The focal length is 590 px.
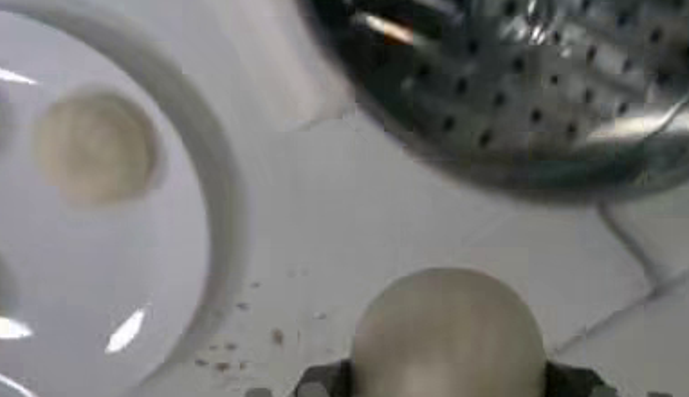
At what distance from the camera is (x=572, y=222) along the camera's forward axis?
516mm

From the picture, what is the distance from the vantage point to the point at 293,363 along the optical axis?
539 mm

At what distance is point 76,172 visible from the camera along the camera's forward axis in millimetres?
461

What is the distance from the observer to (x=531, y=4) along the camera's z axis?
1.069 feet

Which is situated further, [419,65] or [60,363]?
[60,363]

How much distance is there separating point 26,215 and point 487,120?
370 millimetres

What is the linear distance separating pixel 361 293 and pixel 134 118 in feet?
0.755

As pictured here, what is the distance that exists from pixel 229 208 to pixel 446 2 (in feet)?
0.849

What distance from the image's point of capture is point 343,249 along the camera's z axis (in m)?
0.515

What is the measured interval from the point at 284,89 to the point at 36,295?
342 millimetres

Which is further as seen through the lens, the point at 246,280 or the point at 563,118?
the point at 246,280

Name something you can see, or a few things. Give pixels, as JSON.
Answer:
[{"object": "bun", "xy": [446, 347]}, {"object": "steamer tray", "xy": [594, 26]}]

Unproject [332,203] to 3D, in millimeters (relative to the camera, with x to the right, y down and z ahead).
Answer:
(-8, 4, 506)

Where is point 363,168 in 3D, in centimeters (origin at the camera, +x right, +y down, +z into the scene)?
(1.8, -2.4, 50.0)

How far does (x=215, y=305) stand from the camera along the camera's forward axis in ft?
1.719

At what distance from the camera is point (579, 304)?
1.748ft

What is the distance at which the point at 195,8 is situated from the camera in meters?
0.468

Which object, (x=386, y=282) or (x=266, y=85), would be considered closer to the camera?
(x=266, y=85)
